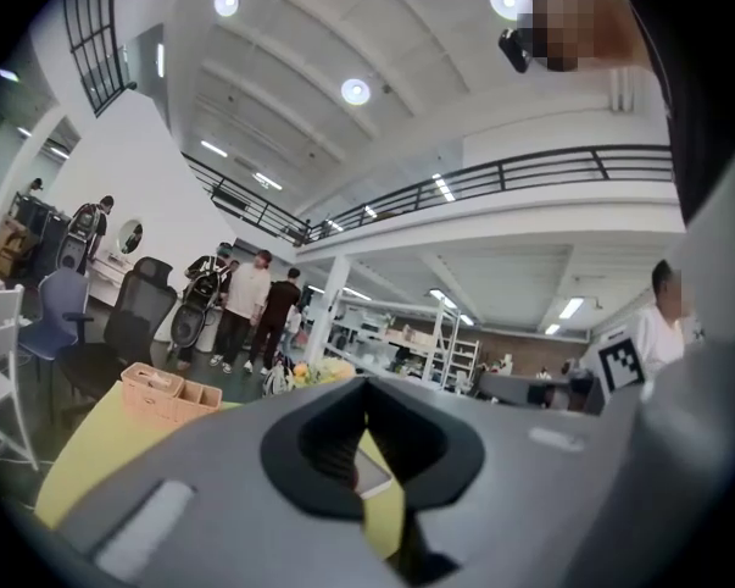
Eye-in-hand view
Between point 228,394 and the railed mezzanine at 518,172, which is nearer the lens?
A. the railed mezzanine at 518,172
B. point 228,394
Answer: B. point 228,394
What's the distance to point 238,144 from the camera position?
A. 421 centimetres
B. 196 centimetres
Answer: A. 421 centimetres
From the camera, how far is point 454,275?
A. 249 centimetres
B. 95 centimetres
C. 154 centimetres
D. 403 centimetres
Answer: D. 403 centimetres
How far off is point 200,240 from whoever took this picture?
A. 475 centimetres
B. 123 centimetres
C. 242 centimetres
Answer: C. 242 centimetres
